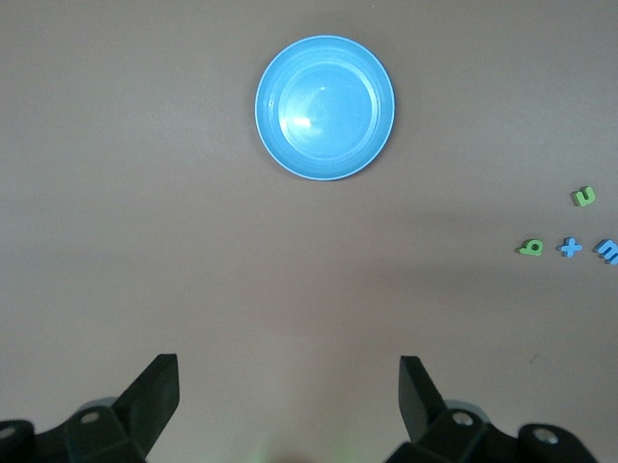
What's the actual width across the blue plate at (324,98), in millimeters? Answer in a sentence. The width of the blue plate at (324,98) is 198 mm.
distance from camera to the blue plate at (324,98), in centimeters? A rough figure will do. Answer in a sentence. The range from the camera to the blue plate at (324,98) is 55 cm.
